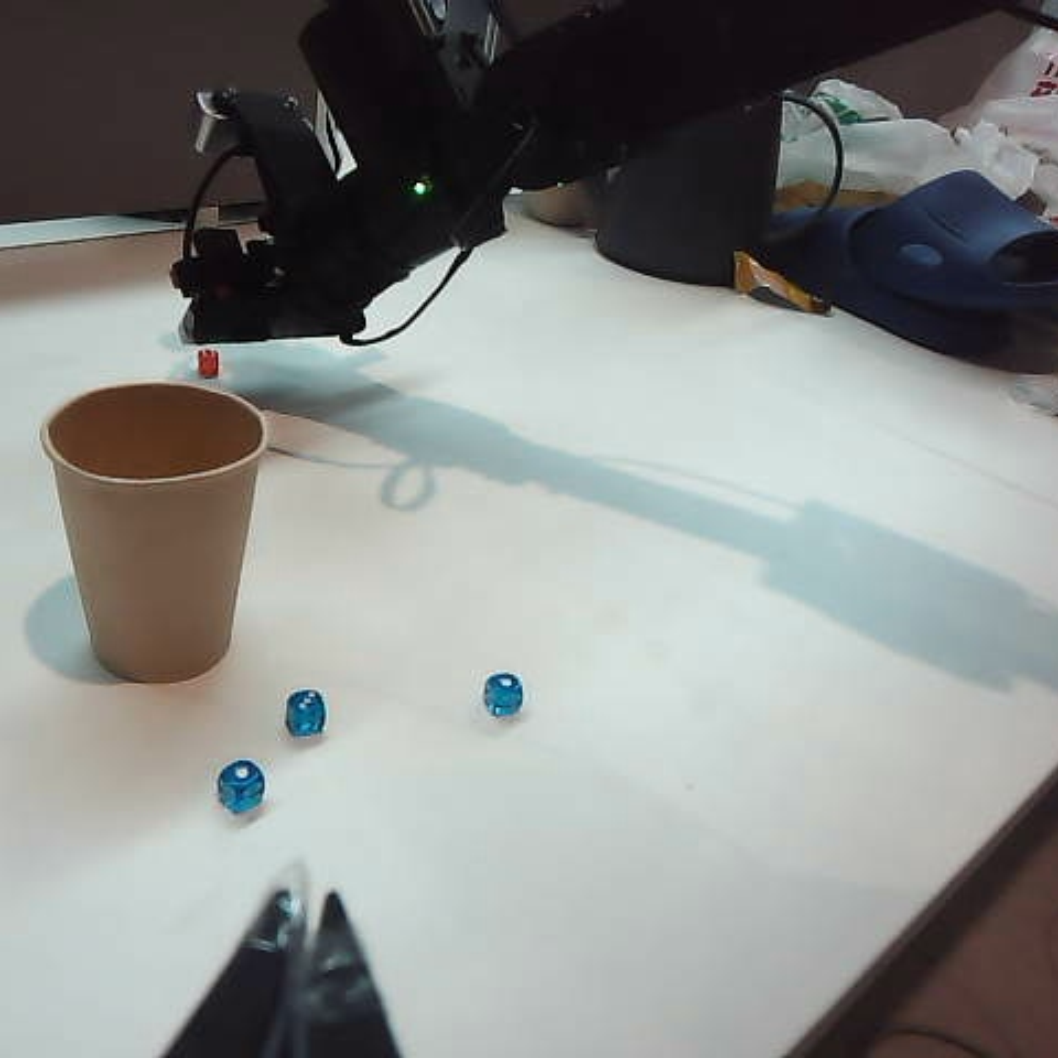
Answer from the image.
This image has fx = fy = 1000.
At its longest, the tan paper cup measures roughly 11.2 centimetres.
The width across the tan paper cup works out to 6.0 centimetres.
The distance separating the tiny red die near [208, 364] and the tan paper cup near [155, 532] is roughly 29.9 centimetres.
